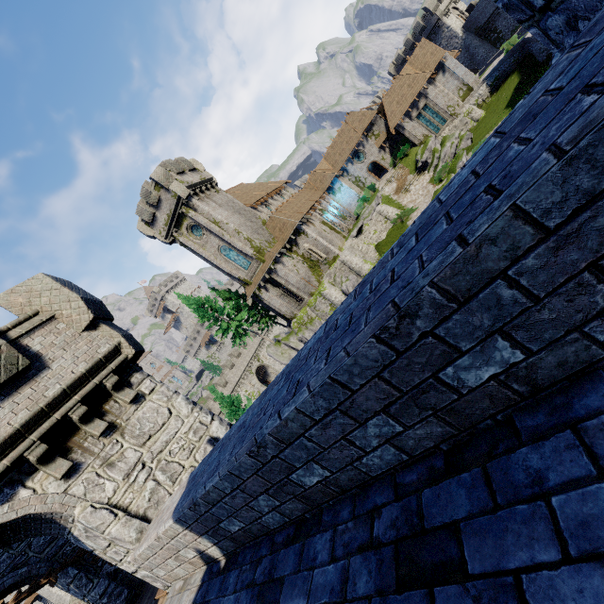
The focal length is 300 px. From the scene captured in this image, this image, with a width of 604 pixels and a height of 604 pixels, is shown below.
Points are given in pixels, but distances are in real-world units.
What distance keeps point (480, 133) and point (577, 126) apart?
4033cm

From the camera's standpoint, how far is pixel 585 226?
1263mm

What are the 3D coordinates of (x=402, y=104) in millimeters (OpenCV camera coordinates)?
(12314, -24223, 37000)

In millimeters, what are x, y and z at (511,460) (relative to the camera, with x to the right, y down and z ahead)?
(1178, 887, 1694)

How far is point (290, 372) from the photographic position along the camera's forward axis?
305 cm

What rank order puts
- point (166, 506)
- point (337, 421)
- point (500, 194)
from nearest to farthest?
point (500, 194) < point (337, 421) < point (166, 506)

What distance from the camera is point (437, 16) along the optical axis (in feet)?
158

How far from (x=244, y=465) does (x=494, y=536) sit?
215cm

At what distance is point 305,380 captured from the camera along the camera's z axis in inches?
93.3

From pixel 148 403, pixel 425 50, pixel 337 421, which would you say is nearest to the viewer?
pixel 337 421

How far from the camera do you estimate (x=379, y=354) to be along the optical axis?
73.5 inches

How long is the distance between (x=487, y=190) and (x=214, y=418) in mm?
9175

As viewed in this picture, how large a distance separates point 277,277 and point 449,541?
31664mm

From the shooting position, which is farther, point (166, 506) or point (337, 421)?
point (166, 506)

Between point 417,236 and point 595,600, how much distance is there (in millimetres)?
1828

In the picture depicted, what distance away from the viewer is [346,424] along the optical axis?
228 centimetres

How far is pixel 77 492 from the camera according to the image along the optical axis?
6.34m

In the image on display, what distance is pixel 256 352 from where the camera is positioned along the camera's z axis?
6081cm

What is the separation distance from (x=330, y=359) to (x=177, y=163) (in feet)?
118

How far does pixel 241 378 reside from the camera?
180 feet

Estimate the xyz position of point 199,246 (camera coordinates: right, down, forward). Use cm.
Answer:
(-1132, -610, 3338)

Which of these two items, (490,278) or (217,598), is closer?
(490,278)
